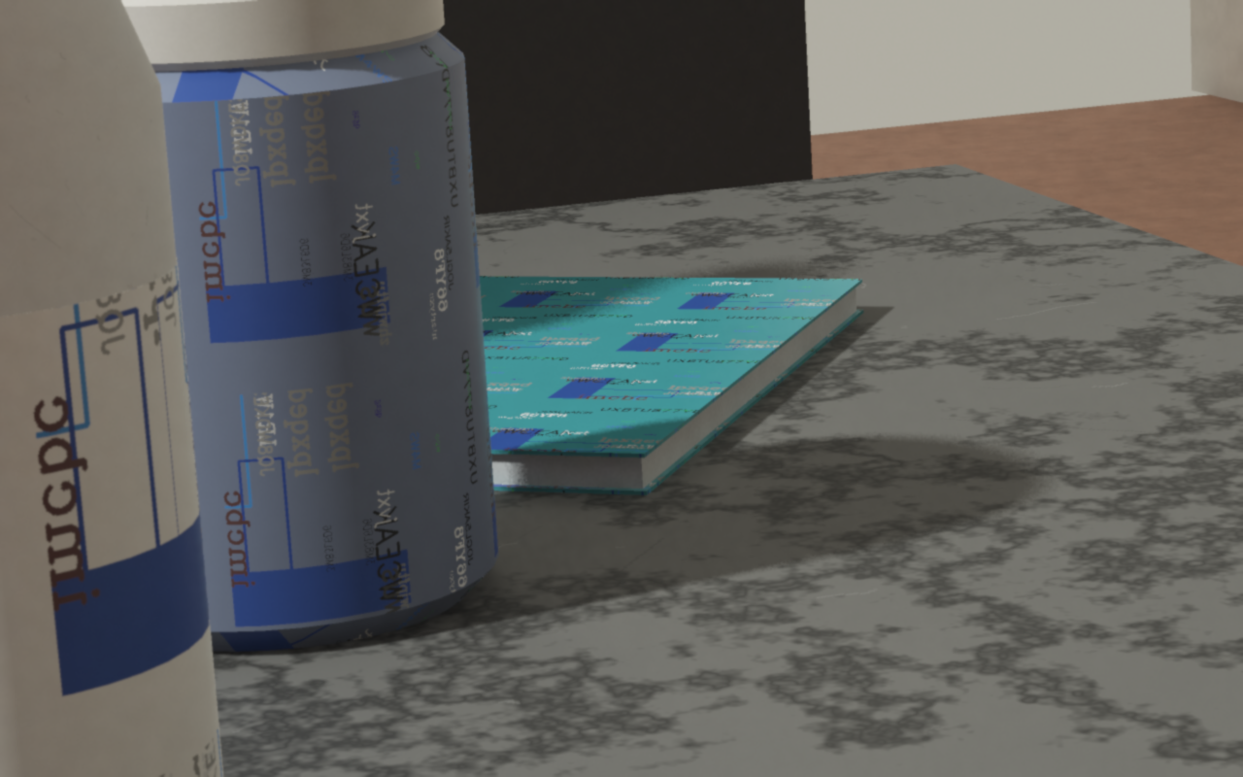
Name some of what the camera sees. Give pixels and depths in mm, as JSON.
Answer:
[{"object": "jar", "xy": [326, 312], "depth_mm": 622}]

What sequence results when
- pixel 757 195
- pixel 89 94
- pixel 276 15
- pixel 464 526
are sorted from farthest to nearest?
pixel 757 195 → pixel 464 526 → pixel 276 15 → pixel 89 94

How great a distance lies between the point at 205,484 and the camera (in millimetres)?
627

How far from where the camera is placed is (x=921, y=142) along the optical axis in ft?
17.924

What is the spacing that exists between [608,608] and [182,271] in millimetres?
112

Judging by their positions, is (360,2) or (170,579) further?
(360,2)

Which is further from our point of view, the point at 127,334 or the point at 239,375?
the point at 239,375

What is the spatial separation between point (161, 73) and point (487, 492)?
113mm

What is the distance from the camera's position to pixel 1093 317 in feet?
2.956

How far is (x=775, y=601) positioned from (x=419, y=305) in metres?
0.094

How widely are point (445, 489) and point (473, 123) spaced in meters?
0.685

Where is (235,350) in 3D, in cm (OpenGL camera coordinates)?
(-7.4, 0.7, -62.0)

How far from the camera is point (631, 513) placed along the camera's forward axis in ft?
2.380

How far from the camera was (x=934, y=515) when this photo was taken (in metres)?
0.709

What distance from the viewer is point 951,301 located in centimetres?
93.3

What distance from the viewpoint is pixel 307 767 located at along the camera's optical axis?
57.0 cm

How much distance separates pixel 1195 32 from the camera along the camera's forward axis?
19.132ft

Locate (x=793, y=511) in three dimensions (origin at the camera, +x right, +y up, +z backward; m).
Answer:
(0.039, -0.027, -0.719)
